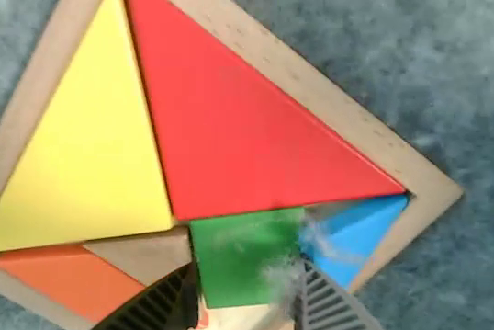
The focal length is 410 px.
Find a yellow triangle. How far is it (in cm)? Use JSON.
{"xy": [93, 158], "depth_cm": 12.1}
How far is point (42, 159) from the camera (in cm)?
12.3
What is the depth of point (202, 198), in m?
0.12
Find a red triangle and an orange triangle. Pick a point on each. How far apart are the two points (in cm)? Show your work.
Red triangle: at (239, 121), depth ≈ 11.4 cm
Orange triangle: at (65, 273), depth ≈ 14.1 cm
Difference across the image ≈ 7.3 cm
Depth difference = 14.1 - 11.4 = 2.7 cm
Straight-line distance = √(difference across the image² + depth difference²) = √(7.3² + 2.7²) = 7.8 cm
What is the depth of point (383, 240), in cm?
12.8
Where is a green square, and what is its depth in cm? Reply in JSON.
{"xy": [243, 251], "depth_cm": 13.1}
